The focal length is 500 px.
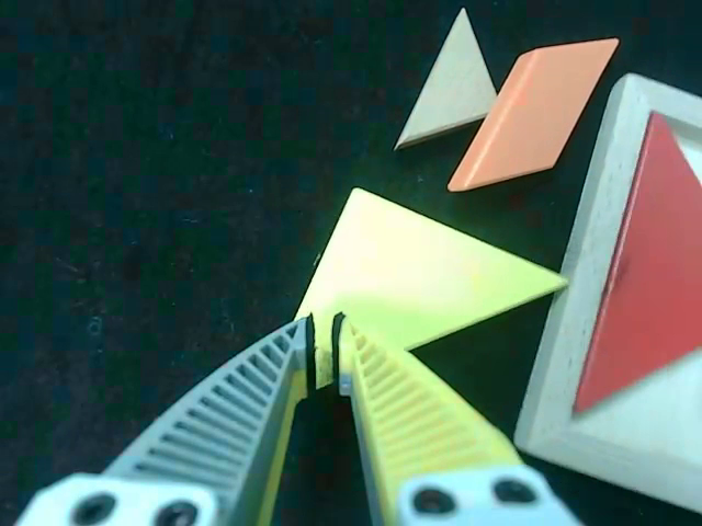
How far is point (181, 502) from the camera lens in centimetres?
7.1

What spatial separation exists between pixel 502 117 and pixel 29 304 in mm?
143

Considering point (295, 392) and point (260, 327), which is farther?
point (260, 327)

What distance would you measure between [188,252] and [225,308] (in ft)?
0.06

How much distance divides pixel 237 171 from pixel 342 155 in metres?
0.03

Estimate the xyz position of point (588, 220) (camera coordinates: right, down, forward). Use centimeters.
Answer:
(7.4, -1.1, 15.0)

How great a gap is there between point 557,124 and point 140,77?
125 mm

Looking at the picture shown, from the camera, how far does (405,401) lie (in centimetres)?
10.1

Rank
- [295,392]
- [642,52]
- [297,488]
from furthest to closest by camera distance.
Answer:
1. [642,52]
2. [297,488]
3. [295,392]

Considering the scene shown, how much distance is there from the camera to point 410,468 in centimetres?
8.4

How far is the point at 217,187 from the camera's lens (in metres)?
0.15

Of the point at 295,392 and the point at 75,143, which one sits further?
the point at 75,143

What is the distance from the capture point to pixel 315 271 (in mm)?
146

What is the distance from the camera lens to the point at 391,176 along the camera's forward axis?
15.2cm

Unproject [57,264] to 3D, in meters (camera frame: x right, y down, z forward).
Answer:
(-0.080, 0.002, 0.142)

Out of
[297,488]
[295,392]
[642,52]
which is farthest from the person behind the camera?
[642,52]

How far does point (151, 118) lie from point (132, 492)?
111 mm

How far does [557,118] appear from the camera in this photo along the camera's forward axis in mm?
147

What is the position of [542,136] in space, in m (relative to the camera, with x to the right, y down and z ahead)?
(0.059, -0.035, 0.146)

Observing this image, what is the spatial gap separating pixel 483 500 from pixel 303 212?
0.313ft

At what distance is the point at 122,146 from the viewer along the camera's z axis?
5.83 inches

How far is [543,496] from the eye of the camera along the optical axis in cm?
7.3
